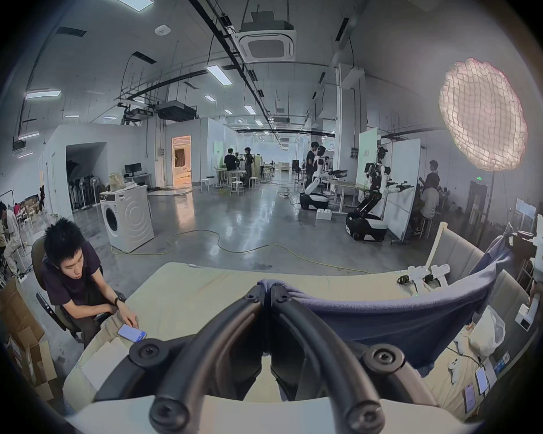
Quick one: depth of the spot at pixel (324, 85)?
I'd estimate 5.0 m.

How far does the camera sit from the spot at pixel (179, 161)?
6.3 m, roughly.

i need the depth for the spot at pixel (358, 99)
4.4 m from the camera.

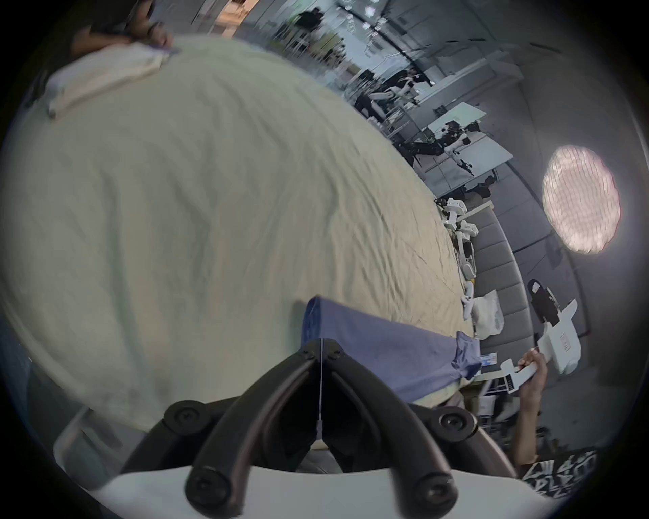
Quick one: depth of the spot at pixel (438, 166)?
I'd estimate 2.9 m.

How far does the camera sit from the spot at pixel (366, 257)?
0.3 m, roughly.

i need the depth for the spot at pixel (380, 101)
2.9 m from the camera.

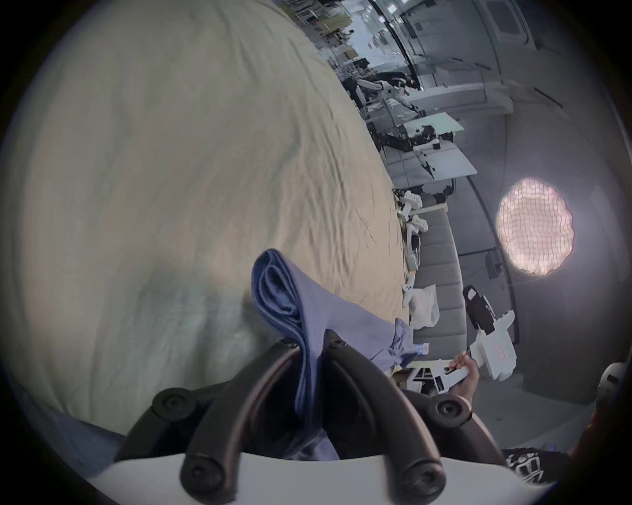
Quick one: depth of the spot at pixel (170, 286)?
I'd estimate 0.1 m.

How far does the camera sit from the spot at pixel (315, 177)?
0.3 m, roughly.

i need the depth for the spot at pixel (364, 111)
3.3 m from the camera.

